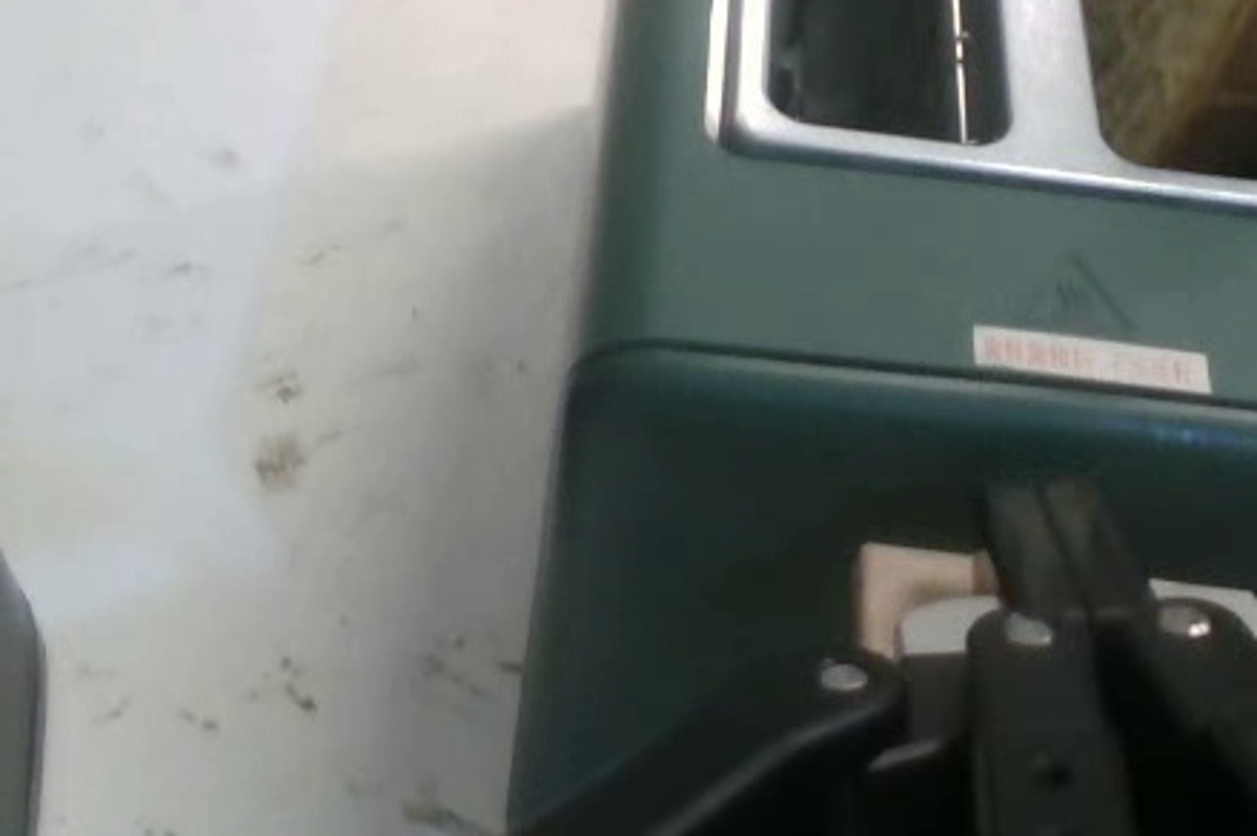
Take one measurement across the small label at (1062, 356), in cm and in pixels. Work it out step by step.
Real span ≈ 3.1 cm
Edges: (973, 345), (1209, 374)
Span in the image = √((1209 − 973)² + (374 − 345)²) = 238 px
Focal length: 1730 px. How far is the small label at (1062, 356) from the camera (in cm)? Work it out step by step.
Distance = focal length × real span ÷ span in the image = 1730 × 3.1 ÷ 238 = 22.5 cm
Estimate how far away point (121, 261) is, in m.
0.412
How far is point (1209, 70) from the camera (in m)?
0.271
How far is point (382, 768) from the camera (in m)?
0.339
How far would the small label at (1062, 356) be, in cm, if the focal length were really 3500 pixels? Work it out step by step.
Distance = focal length × real span ÷ span in the image = 3500 × 3.1 ÷ 238 = 45.6 cm
